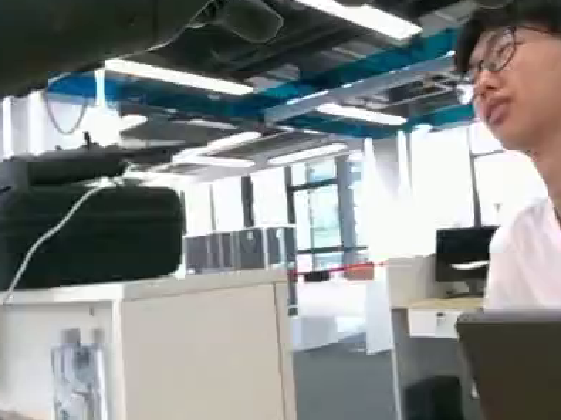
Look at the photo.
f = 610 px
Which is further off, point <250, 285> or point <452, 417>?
Point <452, 417>
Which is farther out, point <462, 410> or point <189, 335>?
Point <462, 410>
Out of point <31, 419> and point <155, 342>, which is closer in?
Point <155, 342>
